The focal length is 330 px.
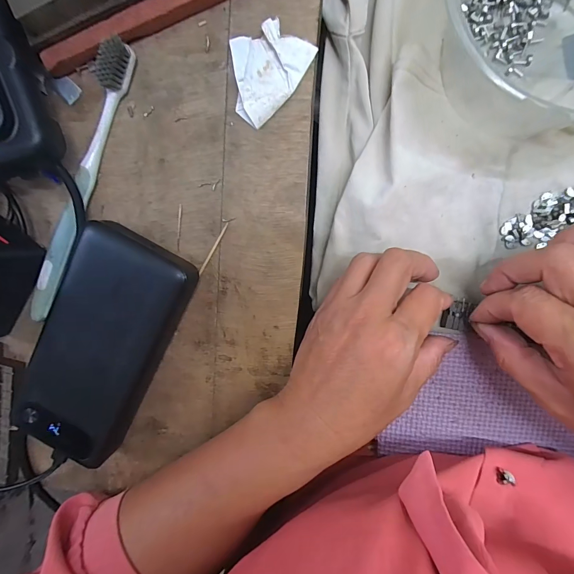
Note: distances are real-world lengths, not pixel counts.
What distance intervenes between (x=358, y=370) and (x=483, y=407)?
0.430ft

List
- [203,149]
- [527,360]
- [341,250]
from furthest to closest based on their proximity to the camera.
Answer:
[341,250], [203,149], [527,360]

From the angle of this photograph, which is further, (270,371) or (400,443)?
(400,443)

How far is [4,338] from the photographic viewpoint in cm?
24.2

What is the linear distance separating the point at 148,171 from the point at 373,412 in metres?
0.197

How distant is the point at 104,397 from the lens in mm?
216

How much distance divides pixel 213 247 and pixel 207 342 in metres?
0.065

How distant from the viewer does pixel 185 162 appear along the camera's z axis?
208 mm

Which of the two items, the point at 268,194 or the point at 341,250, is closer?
the point at 268,194

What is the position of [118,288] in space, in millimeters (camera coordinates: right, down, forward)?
(-99, 1, 195)

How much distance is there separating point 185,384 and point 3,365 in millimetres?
131

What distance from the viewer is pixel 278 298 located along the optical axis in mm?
217

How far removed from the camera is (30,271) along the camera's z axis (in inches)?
8.65

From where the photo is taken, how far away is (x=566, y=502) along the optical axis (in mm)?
211

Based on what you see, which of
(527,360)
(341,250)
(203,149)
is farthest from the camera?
(341,250)

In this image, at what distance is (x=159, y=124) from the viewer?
0.676 feet

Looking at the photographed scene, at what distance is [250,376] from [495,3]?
28.3 cm

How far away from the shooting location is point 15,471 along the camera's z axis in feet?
0.838

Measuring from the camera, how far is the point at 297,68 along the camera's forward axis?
189 mm

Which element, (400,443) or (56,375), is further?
(400,443)

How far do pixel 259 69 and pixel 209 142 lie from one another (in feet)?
0.163

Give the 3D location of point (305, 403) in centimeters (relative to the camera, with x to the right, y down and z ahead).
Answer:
(1.1, 6.5, 18.6)

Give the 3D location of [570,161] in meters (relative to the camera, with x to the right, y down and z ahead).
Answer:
(0.177, -0.079, 0.208)
